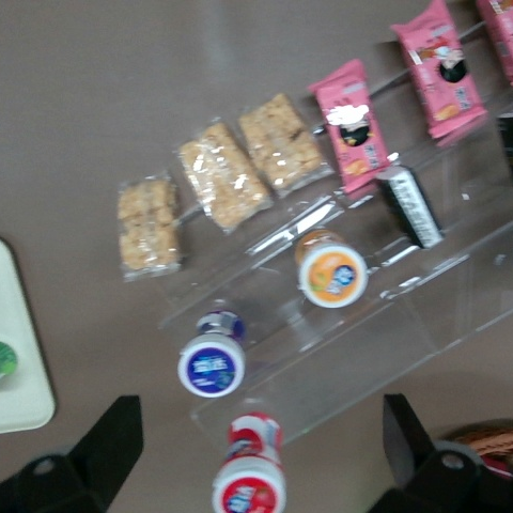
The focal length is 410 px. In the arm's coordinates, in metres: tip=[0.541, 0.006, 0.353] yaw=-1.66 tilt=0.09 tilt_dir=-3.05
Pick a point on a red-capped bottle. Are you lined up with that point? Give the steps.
Red-capped bottle: at (248, 484)
Going straight down, the gripper lands at: (280, 237)
Error right in the image ~ -0.025 m
Error up in the image ~ -0.155 m
Image right, in the arm's axes = (cos(yaw), sin(yaw)) = (cos(-1.66), sin(-1.66)) = (-0.089, -0.996)
Image up, in the arm's axes = (-sin(yaw), cos(yaw)) = (0.996, -0.089)
Move = error right * image right + error up * image up = -0.025 * (-0.089, -0.996) + (-0.155) * (0.996, -0.089) = (-0.152, 0.039) m
Goal = tip + move = (0.541, 0.006) + (-0.152, 0.039) = (0.389, 0.045) m
Distance to move = sqrt((-0.152)**2 + 0.039**2) = 0.157 m
Lined up (within 0.02 m)? 0.157 >= 0.02, so no
